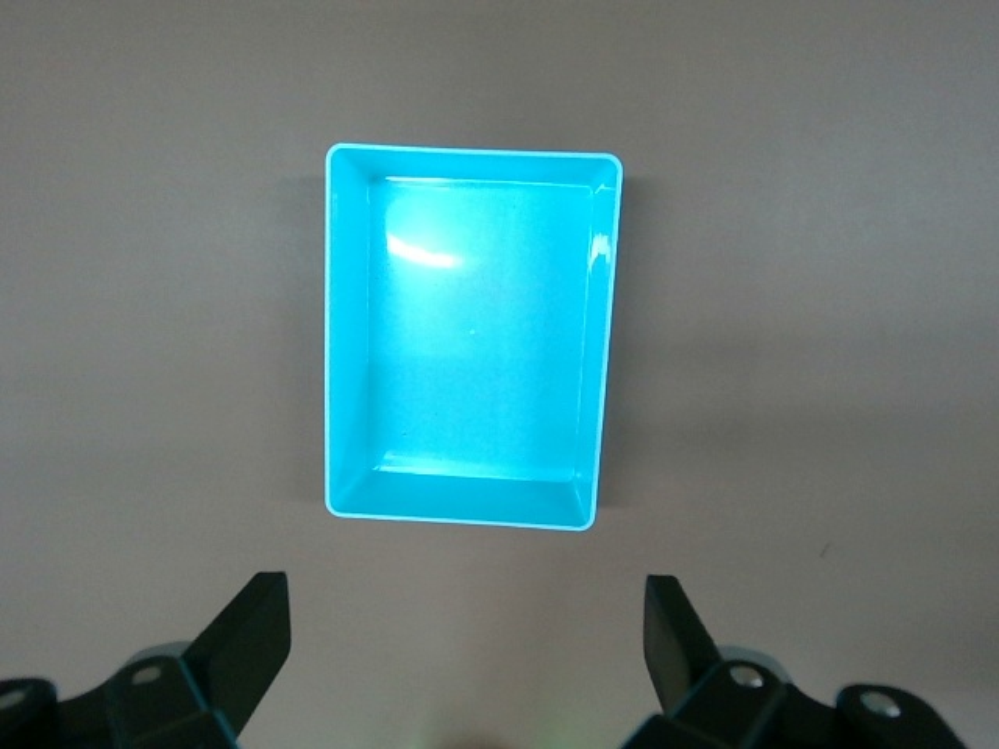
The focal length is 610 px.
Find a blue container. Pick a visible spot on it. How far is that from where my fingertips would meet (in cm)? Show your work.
Where the fingertips would meet: at (466, 609), depth ≈ 16.4 cm
Blue container: at (470, 258), depth ≈ 60.1 cm
Ahead = object depth − fingertip depth = 60.1 − 16.4 = 43.7 cm
Right of the fingertips ≈ -2.3 cm
Down from the fingertips ≈ -18.4 cm
Straight-line distance = √(ahead² + right² + down²) = √(43.7² + (-2.3)² + (-18.4)²) = 47.5 cm
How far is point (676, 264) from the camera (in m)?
0.598
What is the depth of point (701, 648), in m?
0.116
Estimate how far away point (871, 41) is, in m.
0.559
